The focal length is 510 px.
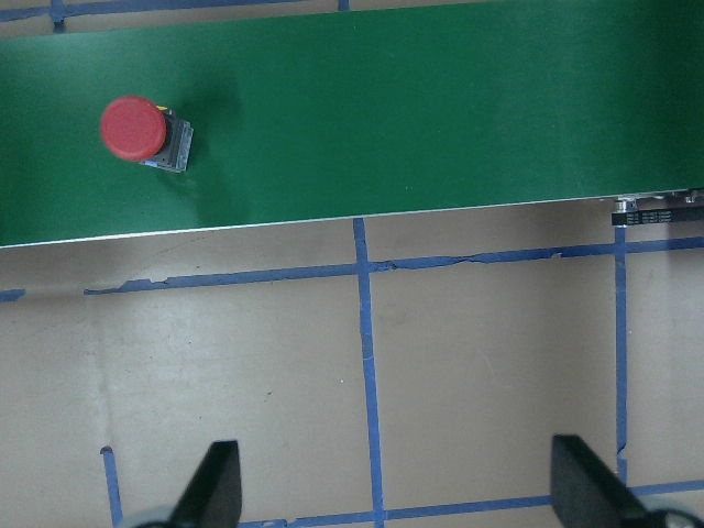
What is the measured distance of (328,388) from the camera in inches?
18.70

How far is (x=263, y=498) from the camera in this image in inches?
19.08

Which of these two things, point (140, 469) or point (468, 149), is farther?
point (140, 469)

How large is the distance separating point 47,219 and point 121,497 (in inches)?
10.71

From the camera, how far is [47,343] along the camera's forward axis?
46.0cm

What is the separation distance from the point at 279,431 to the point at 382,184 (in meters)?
0.253

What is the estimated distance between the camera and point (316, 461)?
48.2 centimetres

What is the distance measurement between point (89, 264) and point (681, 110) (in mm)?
502

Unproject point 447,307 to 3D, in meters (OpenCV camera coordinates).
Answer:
(0.085, 0.040, 0.470)

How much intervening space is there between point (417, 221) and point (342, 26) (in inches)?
6.82

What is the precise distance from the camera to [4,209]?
1.239 ft

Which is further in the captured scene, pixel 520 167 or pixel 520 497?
pixel 520 497

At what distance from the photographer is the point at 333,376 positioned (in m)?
0.474

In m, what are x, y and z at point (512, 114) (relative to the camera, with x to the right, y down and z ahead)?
(0.118, -0.112, 0.383)

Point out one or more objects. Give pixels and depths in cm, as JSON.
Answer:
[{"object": "red button", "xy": [135, 129], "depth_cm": 31.3}]

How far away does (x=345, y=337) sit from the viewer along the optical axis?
1.542 feet

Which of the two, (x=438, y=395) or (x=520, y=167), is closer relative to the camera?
(x=520, y=167)

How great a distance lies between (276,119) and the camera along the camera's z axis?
37.9 centimetres
